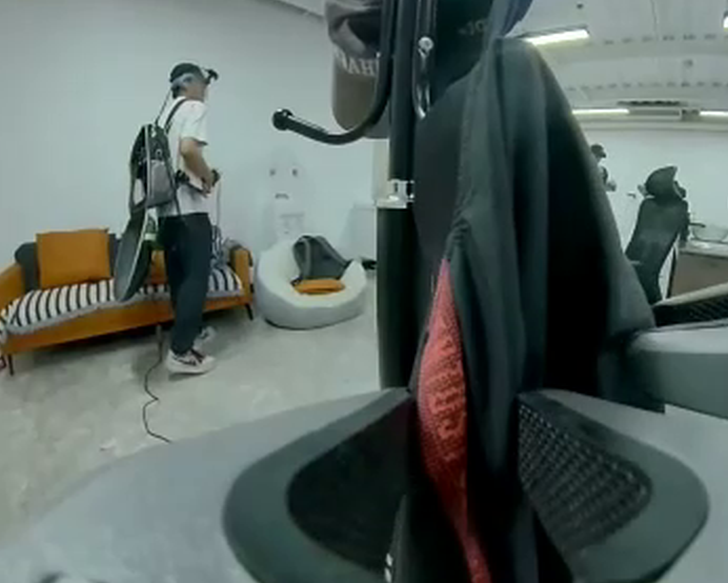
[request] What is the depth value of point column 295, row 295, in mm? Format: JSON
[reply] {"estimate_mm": 2402}
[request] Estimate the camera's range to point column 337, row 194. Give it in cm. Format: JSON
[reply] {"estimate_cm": 317.0}
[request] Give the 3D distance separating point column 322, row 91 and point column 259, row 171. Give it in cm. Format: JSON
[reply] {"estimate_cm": 103.2}
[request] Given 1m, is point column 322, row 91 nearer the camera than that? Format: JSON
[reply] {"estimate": false}
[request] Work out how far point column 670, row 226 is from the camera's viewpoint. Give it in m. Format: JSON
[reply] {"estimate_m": 1.082}
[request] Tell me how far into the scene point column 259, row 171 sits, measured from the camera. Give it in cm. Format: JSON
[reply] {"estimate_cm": 269.8}
